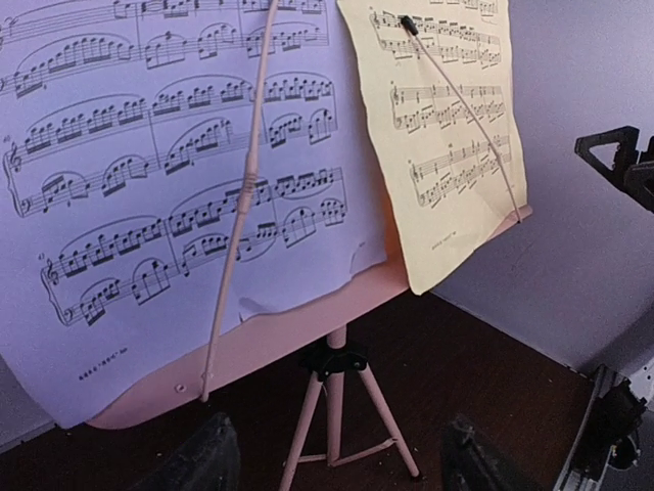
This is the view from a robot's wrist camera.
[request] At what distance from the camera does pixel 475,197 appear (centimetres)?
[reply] about 24.4 centimetres
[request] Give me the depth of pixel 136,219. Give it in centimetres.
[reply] about 11.5 centimetres
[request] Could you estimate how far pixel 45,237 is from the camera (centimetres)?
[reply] about 8.8 centimetres
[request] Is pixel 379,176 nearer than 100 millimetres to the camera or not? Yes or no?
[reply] no
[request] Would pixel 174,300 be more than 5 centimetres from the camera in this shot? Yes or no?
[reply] yes
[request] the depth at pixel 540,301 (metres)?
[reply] about 0.720 metres
